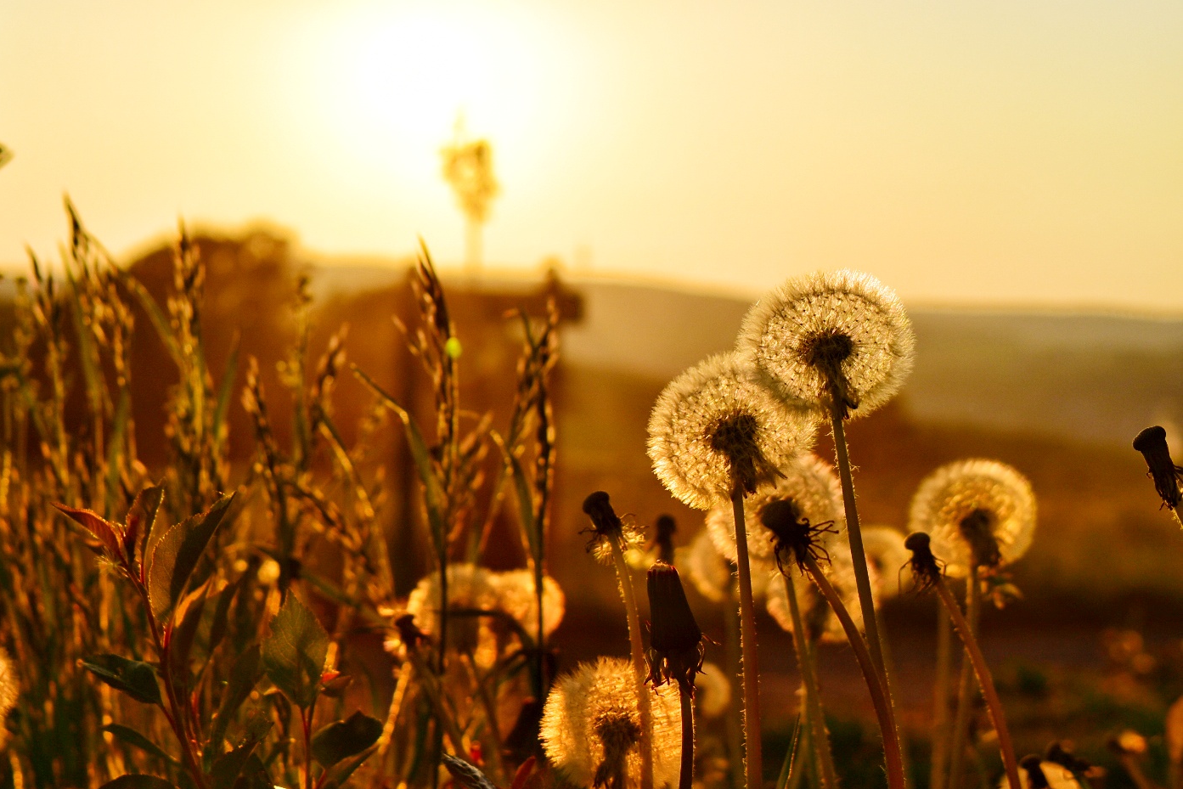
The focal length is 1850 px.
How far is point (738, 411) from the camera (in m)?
0.47
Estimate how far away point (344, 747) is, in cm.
46.6
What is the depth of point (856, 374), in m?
0.47
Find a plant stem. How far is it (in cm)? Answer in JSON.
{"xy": [940, 728], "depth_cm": 62.1}
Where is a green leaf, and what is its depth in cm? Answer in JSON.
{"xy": [182, 555], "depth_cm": 42.8}
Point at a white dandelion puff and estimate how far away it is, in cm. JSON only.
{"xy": [830, 341], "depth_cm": 46.5}
